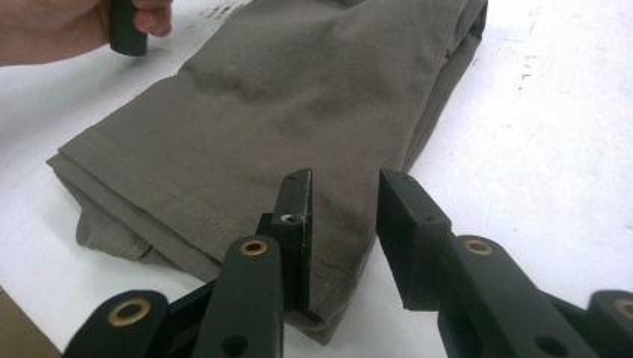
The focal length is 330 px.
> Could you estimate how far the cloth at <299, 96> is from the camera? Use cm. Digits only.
16.8
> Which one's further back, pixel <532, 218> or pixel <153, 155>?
pixel <153, 155>
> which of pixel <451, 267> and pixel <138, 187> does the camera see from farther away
pixel <138, 187>
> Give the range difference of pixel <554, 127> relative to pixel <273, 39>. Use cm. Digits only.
-3.4
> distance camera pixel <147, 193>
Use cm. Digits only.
14.7
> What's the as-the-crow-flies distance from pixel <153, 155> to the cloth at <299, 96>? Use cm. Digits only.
8.1
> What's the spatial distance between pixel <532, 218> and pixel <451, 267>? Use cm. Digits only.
8.3
